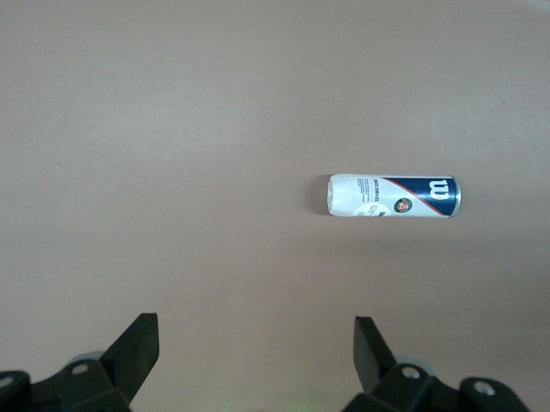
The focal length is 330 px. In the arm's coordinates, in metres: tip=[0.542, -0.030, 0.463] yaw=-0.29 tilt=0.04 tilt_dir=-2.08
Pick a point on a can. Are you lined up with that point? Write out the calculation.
Can: pixel (356, 195)
Where the gripper would land: (274, 212)
Error right in the image ~ 0.137 m
Error up in the image ~ 0.035 m
Image right, in the arm's axes = (cos(yaw), sin(yaw)) = (cos(-0.29), sin(-0.29)) = (0.958, -0.286)
Image up, in the arm's axes = (-sin(yaw), cos(yaw)) = (0.286, 0.958)
Move = error right * image right + error up * image up = 0.137 * (0.958, -0.286) + 0.035 * (0.286, 0.958) = (0.141, -0.006) m
Target = tip + move = (0.542, -0.030) + (0.141, -0.006) = (0.683, -0.036) m
Length of the move = sqrt(0.141**2 + (-0.006)**2) = 0.141 m
Lined up (within 0.02 m)? 0.141 >= 0.02, so no
